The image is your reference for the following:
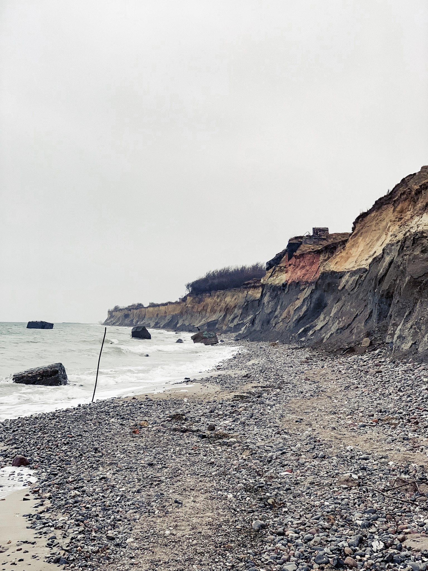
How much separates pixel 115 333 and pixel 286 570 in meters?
69.4

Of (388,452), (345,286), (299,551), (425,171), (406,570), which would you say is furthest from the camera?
(345,286)

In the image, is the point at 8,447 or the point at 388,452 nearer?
the point at 388,452

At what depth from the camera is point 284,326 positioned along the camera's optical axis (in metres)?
33.0

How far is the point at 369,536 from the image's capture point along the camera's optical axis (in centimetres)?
375

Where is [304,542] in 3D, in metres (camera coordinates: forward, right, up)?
(3.86, 1.02, -2.90)

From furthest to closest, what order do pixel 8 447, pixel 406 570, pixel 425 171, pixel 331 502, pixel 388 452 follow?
1. pixel 425 171
2. pixel 8 447
3. pixel 388 452
4. pixel 331 502
5. pixel 406 570

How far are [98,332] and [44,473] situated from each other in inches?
2851

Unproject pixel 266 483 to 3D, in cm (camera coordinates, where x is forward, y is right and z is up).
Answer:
(539, 83, -312)

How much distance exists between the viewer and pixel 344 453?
6012 millimetres

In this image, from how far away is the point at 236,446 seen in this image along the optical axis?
7.03 metres

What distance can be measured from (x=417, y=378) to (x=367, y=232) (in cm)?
1592

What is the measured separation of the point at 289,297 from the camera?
36.7 metres

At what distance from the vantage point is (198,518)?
15.3ft

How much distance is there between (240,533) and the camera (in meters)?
4.27

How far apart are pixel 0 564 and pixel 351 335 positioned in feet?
57.2

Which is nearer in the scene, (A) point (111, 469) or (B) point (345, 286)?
(A) point (111, 469)

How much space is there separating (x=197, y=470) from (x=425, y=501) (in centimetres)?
356

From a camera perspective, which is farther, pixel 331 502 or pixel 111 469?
pixel 111 469

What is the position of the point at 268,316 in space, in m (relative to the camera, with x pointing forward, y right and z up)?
(40.06, 6.38, -3.67)

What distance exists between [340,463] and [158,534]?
3092mm

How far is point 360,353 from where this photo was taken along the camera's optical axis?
15.0m

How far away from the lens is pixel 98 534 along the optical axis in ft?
14.4
